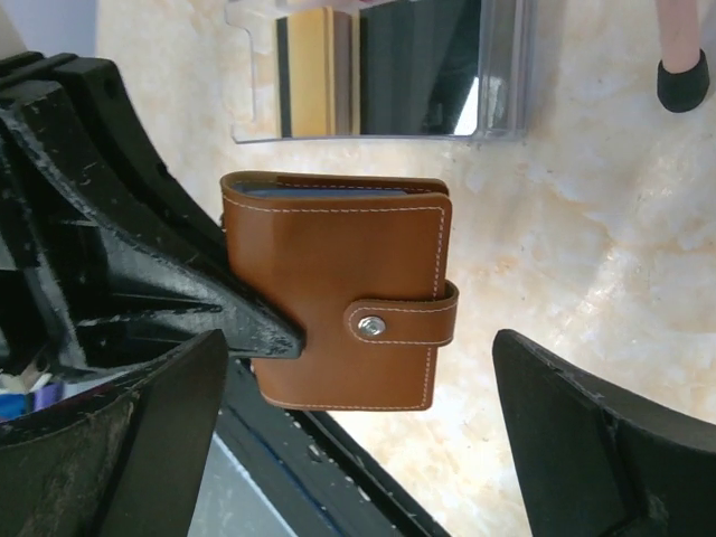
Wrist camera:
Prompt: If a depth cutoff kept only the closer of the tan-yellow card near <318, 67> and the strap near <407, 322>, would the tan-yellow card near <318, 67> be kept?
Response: no

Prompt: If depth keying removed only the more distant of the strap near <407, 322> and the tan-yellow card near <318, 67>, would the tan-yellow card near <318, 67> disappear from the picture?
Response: yes

